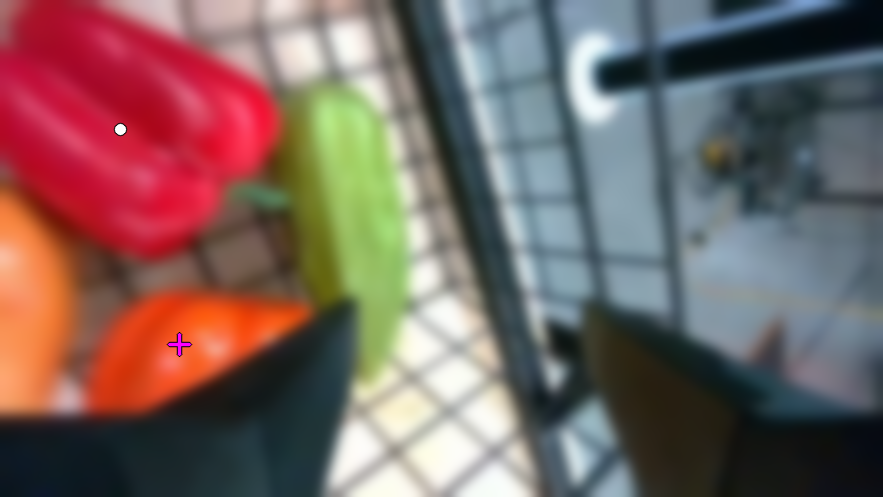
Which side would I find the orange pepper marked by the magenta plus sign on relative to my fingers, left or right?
left
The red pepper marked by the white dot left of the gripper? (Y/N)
Y
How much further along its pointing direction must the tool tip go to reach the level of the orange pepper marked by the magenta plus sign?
0.6 inches
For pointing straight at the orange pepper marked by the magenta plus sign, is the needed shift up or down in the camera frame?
down
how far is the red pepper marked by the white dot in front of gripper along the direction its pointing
1.0 inches
